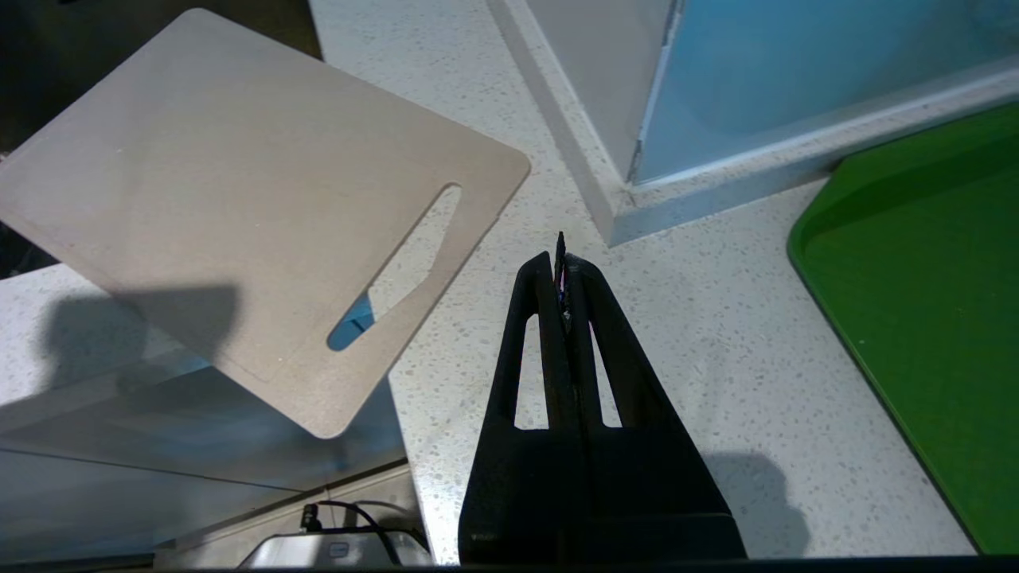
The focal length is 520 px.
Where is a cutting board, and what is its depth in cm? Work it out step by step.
Position in the image: (239, 198)
Opposite edges: (156, 326), (333, 68)
Size in pixels = sqrt((333 - 156)^2 + (326 - 68)^2) = 313 px
Real size ≈ 24.7 cm
Depth = focal length * real size / size in pixels = 520 * 24.7 / 313 = 41.0 cm
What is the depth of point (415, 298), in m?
0.347
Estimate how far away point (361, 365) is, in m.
0.330
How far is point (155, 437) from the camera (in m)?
0.491
